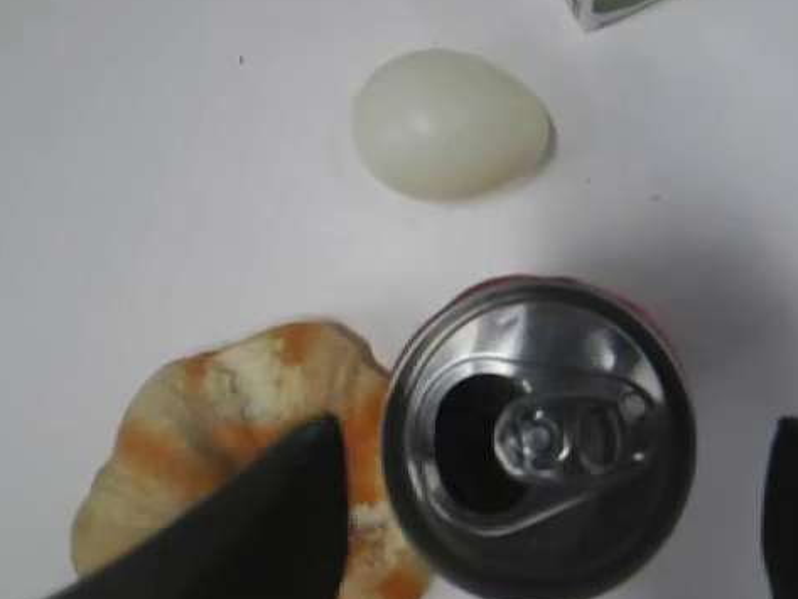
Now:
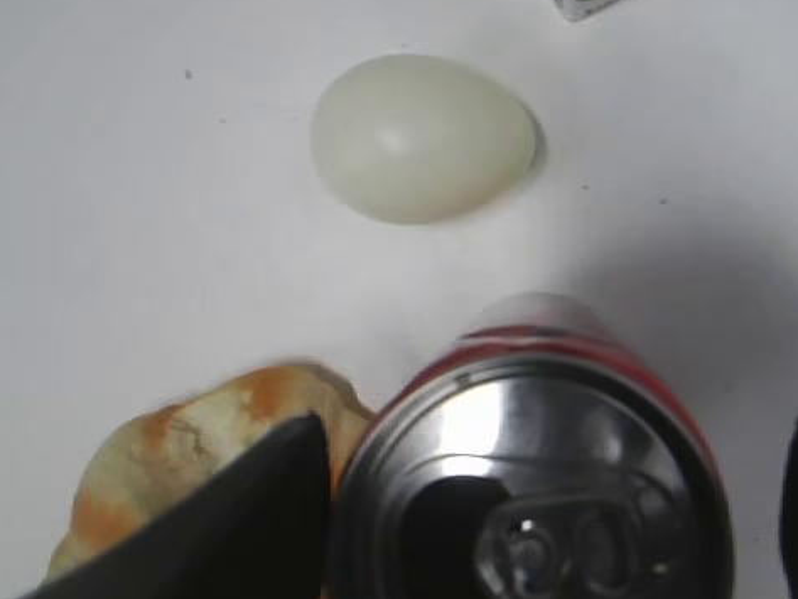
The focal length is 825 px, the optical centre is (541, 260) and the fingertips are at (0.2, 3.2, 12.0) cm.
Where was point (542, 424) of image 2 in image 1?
[554, 338]
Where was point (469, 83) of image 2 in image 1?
[494, 79]
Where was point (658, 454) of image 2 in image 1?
[644, 368]
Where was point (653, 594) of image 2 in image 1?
[632, 476]
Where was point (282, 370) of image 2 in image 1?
[310, 325]
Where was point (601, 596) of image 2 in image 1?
[592, 472]
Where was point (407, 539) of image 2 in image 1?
[440, 427]
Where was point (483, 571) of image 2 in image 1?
[500, 448]
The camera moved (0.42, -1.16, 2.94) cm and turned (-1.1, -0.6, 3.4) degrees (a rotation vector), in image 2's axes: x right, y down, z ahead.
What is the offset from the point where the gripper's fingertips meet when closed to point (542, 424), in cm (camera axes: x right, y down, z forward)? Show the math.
Same point in image 1: (554, 338)
Lens distortion: small
Corrected for the turn = (554, 338) rotated by (1.1, 0.6, -3.4) degrees = (567, 321)
Disparity in y = 321 − 424 = -103 px
Pixels from centre = 321 − 260 = 61 px
Depth = (focal length × move down − pixels from centre × move ahead) / disparity = (825 × (-1.16) − 61 × 2.94) / (-103) = (-957 − 179.34) / (-103) = -1136.34 / (-103) = 11.0 cm
Right of the camera = (x − centre x) × depth / focal length = (542 − 541) × 11.0 / 825 = 0.0 cm
Down from the camera = (y − centre y) × depth / focal length = (424 − 260) × 11.0 / 825 = 2.2 cm
Offset = (right, down, depth) − fingertips = (0.0, 2.2, 11.0) − (0.2, 3.2, 12.0) = (-0.2, -1.0, -1.0) cm
Would the fingertips close on that exact spot? maybe
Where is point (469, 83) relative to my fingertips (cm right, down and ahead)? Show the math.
Same point in image 1: (494, 79)
Lens distortion: small
Corrected for the turn = (494, 79) rotated by (1.1, 0.6, -3.4) degrees = (491, 65)
Disparity in x = 491 − 469 = 22 px
Pixels from centre = 491 − 541 = -50 px
Depth = (focal length × move right − pixels from centre × move ahead) / disparity = (825 × 0.42 − (-50) × 2.94) / 22 = (346.5 − (-147)) / 22 = 493.5 / 22 = 22.4 cm
Right of the camera = (x − centre x) × depth / focal length = (469 − 541) × 22.4 / 825 = -2.0 cm
Down from the camera = (y − centre y) × depth / focal length = (83 − 260) × 22.4 / 825 = -4.8 cm
Offset = (right, down, depth) − fingertips = (-2.0, -4.8, 22.4) − (0.2, 3.2, 12.0) = (-2.2, -8.0, 10.4) cm
Would the fingertips close on that exact spot? no
